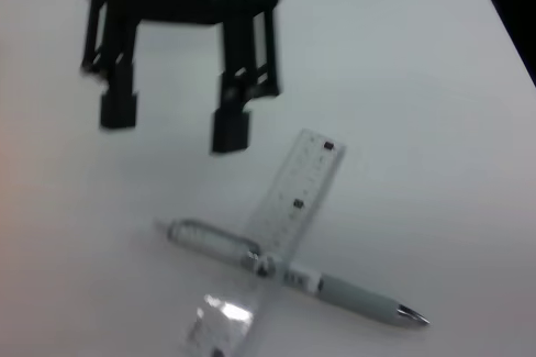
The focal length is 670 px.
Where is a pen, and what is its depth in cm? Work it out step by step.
Position in the image: (194, 235)
Endpoints: (167, 224), (427, 325)
Apparent size = √((427 − 167)² + (325 − 224)²) = 279 px
Actual size ≈ 14.3 cm
Distance from the camera = focal length × actual size ÷ apparent size = 670 × 14.3 ÷ 279 = 34.3 cm
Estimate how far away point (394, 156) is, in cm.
40.6
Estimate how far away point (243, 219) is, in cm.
38.0
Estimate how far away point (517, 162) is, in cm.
40.2
